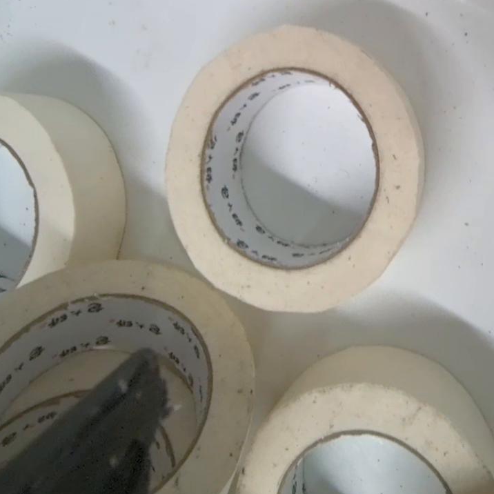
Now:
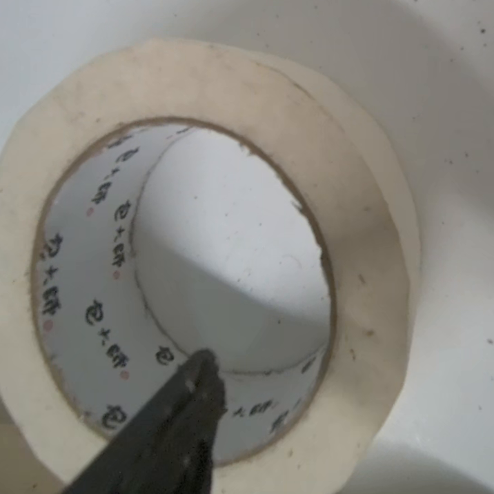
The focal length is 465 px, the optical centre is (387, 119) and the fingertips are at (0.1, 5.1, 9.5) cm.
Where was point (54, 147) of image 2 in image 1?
[222, 83]
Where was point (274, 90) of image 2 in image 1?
[350, 54]
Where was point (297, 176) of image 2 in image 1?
[361, 101]
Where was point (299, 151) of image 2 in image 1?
[364, 88]
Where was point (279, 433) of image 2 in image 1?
[342, 248]
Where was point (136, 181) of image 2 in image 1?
[249, 118]
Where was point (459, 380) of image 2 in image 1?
[446, 249]
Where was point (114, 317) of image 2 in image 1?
[233, 199]
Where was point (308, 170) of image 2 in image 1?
[367, 98]
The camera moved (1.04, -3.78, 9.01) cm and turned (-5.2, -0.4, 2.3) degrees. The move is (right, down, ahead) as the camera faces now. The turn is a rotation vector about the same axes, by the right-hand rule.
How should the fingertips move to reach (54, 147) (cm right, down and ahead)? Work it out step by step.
In image 1: (222, 83)
Lens distortion: small
With the camera's turn undone = (222, 83) rotated by (5.2, 0.4, -2.3) degrees = (222, 47)
Shift in x = 222 - 54 = 168 px
Pixels from centre = 222 - 387 = -165 px
Depth = (focal length · move right - pixels from centre · move ahead) / shift = (465 · 1.04 - (-165) · 9.01) / 168 = (483.6 - (-1486.65)) / 168 = 1970.25 / 168 = 11.7 cm
Right of the camera = (x - centre x) · depth / focal length = (54 - 387) · 11.7 / 465 = -8.4 cm
Down from the camera = (y - centre y) · depth / focal length = (147 - 119) · 11.7 / 465 = 0.7 cm
Offset = (right, down, depth) - fingertips = (-8.4, 0.7, 11.7) - (0.1, 5.1, 9.5) = (-8.5, -4.4, 2.2) cm
Between the fingers? no
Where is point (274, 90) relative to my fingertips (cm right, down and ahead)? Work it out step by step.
In image 1: (350, 54)
Lens distortion: small
With the camera's turn undone = (350, 54) rotated by (5.2, 0.4, -2.3) degrees = (349, 12)
Shift in y = 12 - 90 = -78 px
Pixels from centre = 12 - 119 = -107 px
Depth = (focal length · move down - pixels from centre · move ahead) / shift = (465 · (-3.78) - (-107) · 9.01) / (-78) = (-1757.7 - (-964.07)) / (-78) = -793.63 / (-78) = 10.2 cm
Right of the camera = (x - centre x) · depth / focal length = (274 - 387) · 10.2 / 465 = -2.5 cm
Down from the camera = (y - centre y) · depth / focal length = (90 - 119) · 10.2 / 465 = -0.6 cm
Offset = (right, down, depth) - fingertips = (-2.5, -0.6, 10.2) - (0.1, 5.1, 9.5) = (-2.6, -5.7, 0.7) cm
Between the fingers? no
